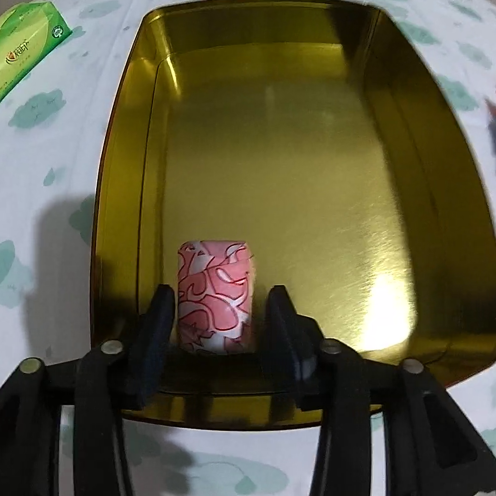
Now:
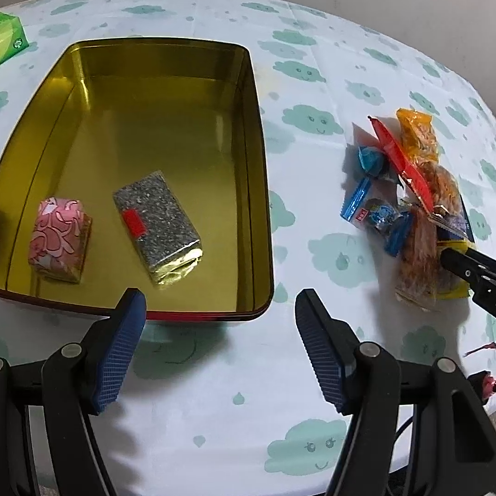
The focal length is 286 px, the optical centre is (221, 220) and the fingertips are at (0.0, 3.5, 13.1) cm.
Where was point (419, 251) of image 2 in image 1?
out of view
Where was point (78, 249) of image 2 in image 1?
[251, 313]
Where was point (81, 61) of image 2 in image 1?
[164, 33]
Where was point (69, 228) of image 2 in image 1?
[243, 291]
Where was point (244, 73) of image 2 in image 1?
[377, 33]
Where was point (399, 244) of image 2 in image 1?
out of view
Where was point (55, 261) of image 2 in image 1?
[232, 343]
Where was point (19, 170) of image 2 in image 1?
[123, 202]
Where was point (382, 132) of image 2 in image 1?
out of view
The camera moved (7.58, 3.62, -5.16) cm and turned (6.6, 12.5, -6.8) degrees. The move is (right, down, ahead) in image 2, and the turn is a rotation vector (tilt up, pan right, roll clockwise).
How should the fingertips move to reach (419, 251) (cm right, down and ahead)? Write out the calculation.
In image 1: out of view, so can't triangulate
Depth ≈ 20.1 cm
Right of the camera ≈ 17.0 cm
Down from the camera ≈ 2.7 cm
From the fingertips = (right, down, depth) − fingertips = (17.0, 2.7, 20.1) − (0.0, 3.5, 13.1) = (17.0, -0.8, 7.0) cm
Between the fingers? no
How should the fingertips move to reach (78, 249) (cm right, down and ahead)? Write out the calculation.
In image 1: (251, 313)
Lens distortion: too large to triangulate
Depth ≈ 16.9 cm
Right of the camera ≈ -9.3 cm
Down from the camera ≈ 1.9 cm
From the fingertips = (right, down, depth) − fingertips = (-9.3, 1.9, 16.9) − (0.0, 3.5, 13.1) = (-9.3, -1.6, 3.8) cm
Between the fingers? no
